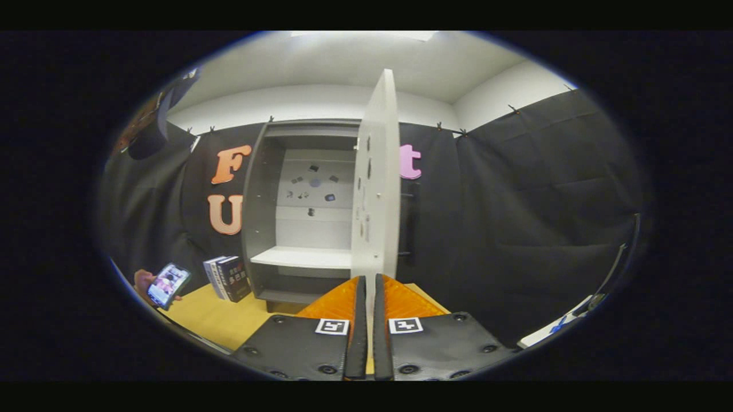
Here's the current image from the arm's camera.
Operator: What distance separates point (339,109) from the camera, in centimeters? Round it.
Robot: 157 centimeters or so.
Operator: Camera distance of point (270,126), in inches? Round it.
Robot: Its depth is about 25 inches.
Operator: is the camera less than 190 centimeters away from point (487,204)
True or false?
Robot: True.
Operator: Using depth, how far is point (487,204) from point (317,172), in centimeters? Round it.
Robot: Just about 102 centimeters.
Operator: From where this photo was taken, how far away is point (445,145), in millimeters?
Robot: Looks like 1204 millimeters.
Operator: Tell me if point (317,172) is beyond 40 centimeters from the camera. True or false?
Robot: True.
